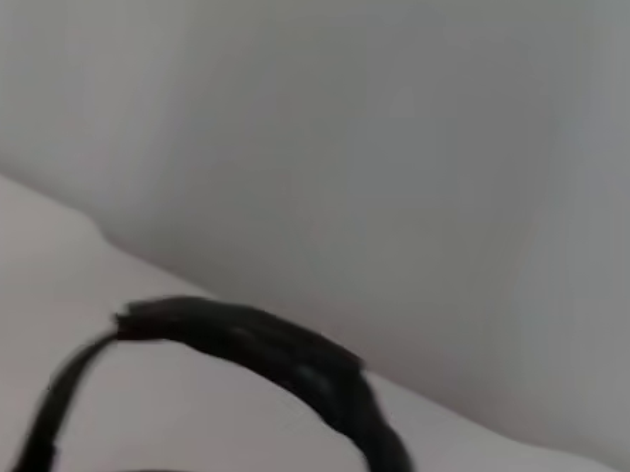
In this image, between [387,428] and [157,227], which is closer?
[387,428]

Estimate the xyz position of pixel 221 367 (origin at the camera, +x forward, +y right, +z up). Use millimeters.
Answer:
(508, -55, -78)

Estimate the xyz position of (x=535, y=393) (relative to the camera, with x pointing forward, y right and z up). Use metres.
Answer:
(0.515, 0.135, -0.096)

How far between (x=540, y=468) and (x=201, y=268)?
284 millimetres

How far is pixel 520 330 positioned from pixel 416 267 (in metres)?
0.077

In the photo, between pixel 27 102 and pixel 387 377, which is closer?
pixel 387 377

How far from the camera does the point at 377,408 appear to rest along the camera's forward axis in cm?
50.1

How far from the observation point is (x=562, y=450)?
51.3 cm

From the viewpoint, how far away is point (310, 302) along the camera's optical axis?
1.932 ft

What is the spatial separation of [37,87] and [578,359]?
46.0 cm

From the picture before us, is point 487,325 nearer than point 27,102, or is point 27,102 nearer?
point 487,325

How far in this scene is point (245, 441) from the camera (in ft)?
1.452

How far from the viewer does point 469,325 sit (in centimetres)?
52.9

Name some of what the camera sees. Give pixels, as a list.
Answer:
- handle [285,346]

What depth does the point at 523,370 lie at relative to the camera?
0.517 m

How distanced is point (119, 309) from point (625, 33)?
1.112 ft

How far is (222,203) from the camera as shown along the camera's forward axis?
2.022 feet

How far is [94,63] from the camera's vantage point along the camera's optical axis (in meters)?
0.660
